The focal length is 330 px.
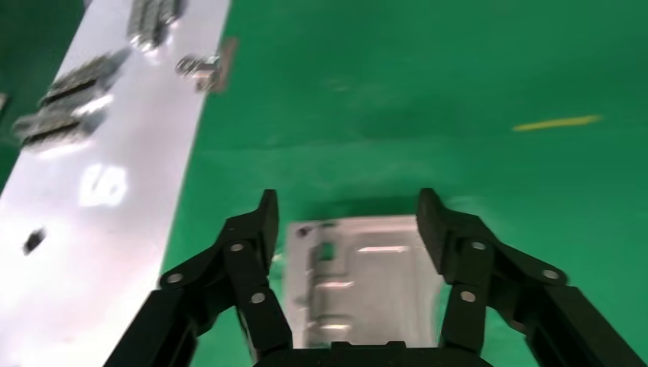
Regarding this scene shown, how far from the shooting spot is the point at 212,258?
115mm

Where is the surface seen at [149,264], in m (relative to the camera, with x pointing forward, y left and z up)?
(0.429, 0.228, -0.100)

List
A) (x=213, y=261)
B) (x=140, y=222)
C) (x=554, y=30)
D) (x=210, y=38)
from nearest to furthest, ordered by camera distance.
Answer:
(x=213, y=261)
(x=554, y=30)
(x=140, y=222)
(x=210, y=38)

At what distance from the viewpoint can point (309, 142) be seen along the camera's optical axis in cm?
29.9

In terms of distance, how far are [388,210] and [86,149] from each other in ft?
1.737

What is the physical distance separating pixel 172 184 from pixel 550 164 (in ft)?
1.441

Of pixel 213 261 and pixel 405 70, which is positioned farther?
pixel 405 70

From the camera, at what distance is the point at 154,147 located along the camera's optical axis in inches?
19.64

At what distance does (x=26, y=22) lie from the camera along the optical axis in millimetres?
2326

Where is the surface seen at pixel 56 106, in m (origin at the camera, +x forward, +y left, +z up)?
(0.583, 0.475, 0.144)

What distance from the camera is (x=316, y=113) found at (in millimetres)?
310

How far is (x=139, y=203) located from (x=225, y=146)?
0.231 m

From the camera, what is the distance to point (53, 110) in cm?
58.1

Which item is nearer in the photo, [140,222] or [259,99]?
[259,99]

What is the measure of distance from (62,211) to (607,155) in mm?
668

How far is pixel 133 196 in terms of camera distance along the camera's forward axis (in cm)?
47.6

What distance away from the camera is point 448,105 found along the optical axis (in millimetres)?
281

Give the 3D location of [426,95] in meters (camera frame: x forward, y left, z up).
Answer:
(0.290, -0.089, 0.081)

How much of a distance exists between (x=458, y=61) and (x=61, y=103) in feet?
2.147

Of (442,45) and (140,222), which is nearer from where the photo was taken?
(442,45)

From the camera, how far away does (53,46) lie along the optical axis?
213.4cm

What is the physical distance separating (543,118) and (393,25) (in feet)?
0.534

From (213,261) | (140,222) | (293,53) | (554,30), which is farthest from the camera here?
(140,222)
